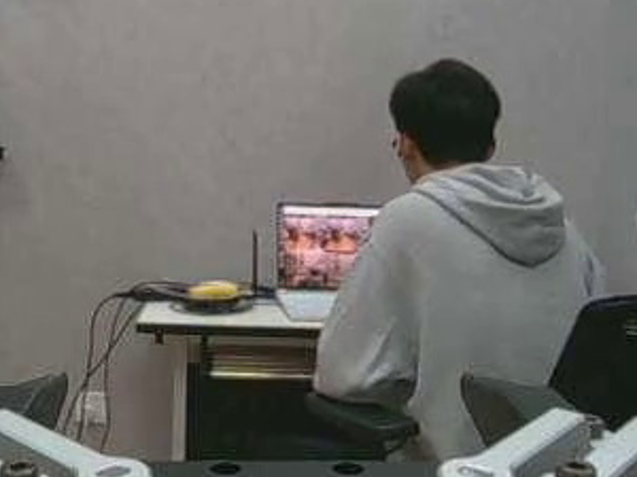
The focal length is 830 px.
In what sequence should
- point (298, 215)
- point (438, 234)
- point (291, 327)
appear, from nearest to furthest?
point (438, 234), point (291, 327), point (298, 215)

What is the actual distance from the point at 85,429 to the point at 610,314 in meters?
1.69

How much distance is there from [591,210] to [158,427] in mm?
1362

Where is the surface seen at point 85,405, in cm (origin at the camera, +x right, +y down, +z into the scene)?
(-65.9, 47.6, 232.8)

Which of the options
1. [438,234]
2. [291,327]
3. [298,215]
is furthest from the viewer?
[298,215]

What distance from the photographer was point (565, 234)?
144.9cm

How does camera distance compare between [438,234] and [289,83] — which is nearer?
[438,234]

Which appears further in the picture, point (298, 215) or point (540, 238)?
point (298, 215)

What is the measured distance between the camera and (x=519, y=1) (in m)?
2.36

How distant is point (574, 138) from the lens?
240.1cm

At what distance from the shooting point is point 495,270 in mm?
1362

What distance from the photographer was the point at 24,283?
7.546ft

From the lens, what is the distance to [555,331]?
1370 millimetres

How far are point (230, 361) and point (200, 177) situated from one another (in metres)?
0.63

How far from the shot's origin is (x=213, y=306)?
2005 millimetres

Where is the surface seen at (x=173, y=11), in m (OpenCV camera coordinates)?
(-0.405, -0.636, 2.274)

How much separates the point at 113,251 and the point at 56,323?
0.868ft

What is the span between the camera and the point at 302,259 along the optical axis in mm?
2159

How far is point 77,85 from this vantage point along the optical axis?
2.27m

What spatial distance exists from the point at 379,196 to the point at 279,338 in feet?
2.02

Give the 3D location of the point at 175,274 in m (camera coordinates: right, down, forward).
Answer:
(-0.406, 0.101, 2.339)

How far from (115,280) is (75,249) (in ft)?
0.48

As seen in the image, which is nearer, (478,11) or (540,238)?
(540,238)
